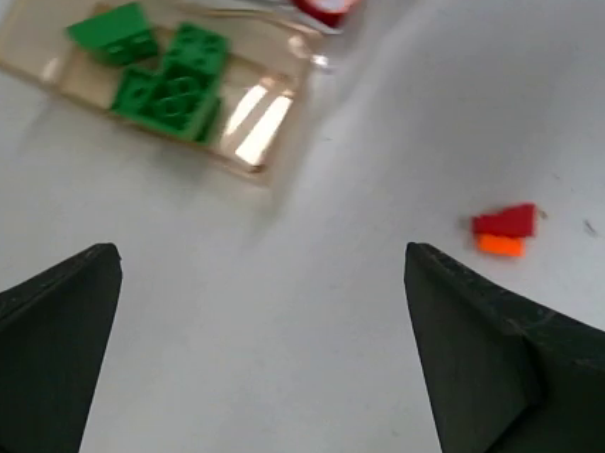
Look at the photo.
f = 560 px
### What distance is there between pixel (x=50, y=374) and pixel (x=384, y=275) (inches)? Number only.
9.6

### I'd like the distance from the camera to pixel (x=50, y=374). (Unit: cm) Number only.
10.7

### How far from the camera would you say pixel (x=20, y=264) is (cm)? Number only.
33.0

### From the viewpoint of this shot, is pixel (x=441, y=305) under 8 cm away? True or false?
false

